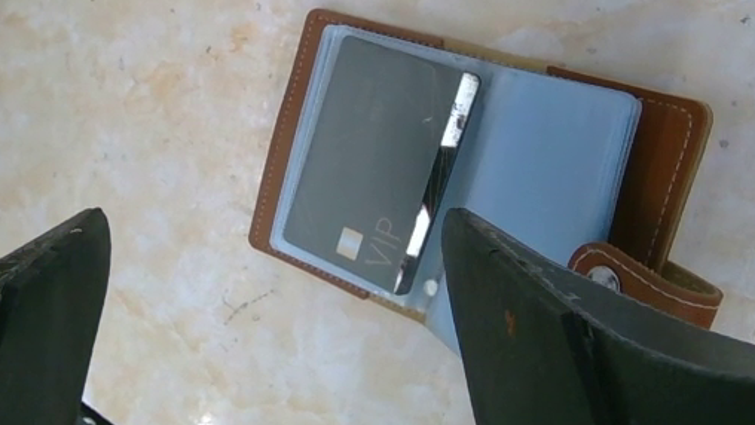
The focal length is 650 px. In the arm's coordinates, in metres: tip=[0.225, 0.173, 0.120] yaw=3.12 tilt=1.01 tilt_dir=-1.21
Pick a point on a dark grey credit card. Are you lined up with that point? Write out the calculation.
Dark grey credit card: pixel (378, 165)
Spot straight below the gripper: (415, 198)
Offset right in the image ≈ -0.014 m
Offset up in the image ≈ 0.012 m
Image right, in the arm's axes = (cos(yaw), sin(yaw)) = (cos(3.12), sin(3.12)) = (-1.000, 0.022)
Image up, in the arm's axes = (-sin(yaw), cos(yaw)) = (-0.022, -1.000)
Move = offset right × image right + offset up × image up = -0.014 × (-1.000, 0.022) + 0.012 × (-0.022, -1.000) = (0.014, -0.012) m
Goal = tip + move = (0.225, 0.173) + (0.014, -0.012) = (0.239, 0.161) m
Distance to move = √(0.014² + (-0.012)²) = 0.018 m
Lined up (within 0.02 m)? 0.018 < 0.02, so yes
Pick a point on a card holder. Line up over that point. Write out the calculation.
Card holder: pixel (627, 265)
Spot straight below the gripper: (415, 198)
Offset right in the image ≈ 0.070 m
Offset up in the image ≈ -0.011 m
Image right, in the arm's axes = (cos(yaw), sin(yaw)) = (cos(3.12), sin(3.12)) = (-1.000, 0.022)
Image up, in the arm's axes = (-sin(yaw), cos(yaw)) = (-0.022, -1.000)
Move = offset right × image right + offset up × image up = 0.070 × (-1.000, 0.022) + (-0.011) × (-0.022, -1.000) = (-0.070, 0.013) m
Goal = tip + move = (0.225, 0.173) + (-0.070, 0.013) = (0.155, 0.186) m
Distance to move = √((-0.070)² + 0.013²) = 0.071 m
Lined up to begin with (within 0.02 m)? 0.071 ≥ 0.02, so no
